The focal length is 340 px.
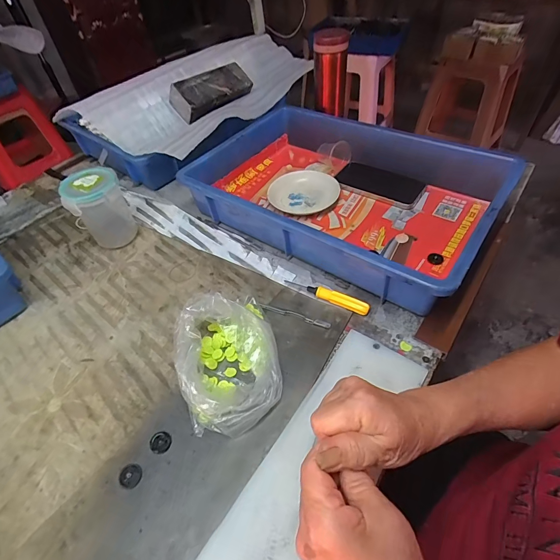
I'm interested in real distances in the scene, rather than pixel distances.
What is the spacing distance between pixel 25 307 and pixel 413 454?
0.509 meters

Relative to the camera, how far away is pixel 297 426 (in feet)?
1.115

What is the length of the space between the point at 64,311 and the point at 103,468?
0.226 meters

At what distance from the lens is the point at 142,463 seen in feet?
1.095

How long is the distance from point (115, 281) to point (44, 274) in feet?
0.379

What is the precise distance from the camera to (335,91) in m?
0.659

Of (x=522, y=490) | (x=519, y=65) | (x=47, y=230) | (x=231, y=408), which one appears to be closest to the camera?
(x=522, y=490)

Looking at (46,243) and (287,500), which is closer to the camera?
(287,500)

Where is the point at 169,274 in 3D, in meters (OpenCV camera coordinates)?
(-0.160, -0.008, 0.498)

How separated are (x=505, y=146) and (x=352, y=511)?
171.9 centimetres

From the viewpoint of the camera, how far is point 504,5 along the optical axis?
103.5 centimetres

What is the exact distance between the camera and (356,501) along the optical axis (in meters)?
0.220

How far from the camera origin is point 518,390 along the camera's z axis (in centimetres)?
28.9

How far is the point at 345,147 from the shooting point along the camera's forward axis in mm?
594

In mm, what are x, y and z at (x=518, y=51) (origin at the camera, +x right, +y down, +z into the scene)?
(786, -755, 1131)

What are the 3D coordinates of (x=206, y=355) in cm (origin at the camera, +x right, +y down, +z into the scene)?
(-8.7, 8.9, 40.3)

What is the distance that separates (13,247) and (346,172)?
57.6cm

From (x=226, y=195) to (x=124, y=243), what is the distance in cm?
19.4

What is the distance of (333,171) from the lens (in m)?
0.613

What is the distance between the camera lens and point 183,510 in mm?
305

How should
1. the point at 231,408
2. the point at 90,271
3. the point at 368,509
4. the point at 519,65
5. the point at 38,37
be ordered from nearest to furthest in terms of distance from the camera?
the point at 368,509, the point at 231,408, the point at 90,271, the point at 519,65, the point at 38,37

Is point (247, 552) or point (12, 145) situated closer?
point (247, 552)

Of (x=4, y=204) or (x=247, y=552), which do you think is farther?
(x=4, y=204)
